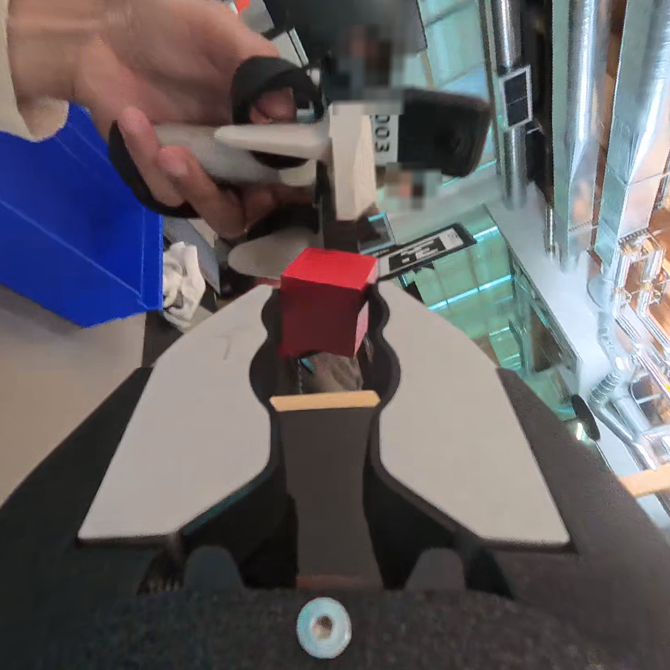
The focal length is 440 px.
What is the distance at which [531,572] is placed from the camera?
0.060 m

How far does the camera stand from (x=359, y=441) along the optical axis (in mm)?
484

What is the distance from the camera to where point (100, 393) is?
50.5cm

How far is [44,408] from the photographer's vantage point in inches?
17.05

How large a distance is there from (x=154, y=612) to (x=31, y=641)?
1.5 centimetres

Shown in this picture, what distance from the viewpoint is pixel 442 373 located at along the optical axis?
93mm

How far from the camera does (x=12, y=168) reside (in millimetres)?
498

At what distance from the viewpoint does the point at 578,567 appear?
0.060 m

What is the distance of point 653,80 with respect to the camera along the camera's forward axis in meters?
2.766

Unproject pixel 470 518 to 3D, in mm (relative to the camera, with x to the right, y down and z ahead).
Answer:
(20, 27, 66)

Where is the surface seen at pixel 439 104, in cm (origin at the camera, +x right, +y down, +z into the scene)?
(5.8, -12.9, 24.2)

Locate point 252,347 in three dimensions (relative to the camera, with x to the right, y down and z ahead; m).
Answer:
(-0.019, 0.002, 0.099)

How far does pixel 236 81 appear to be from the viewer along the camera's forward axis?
0.174 meters
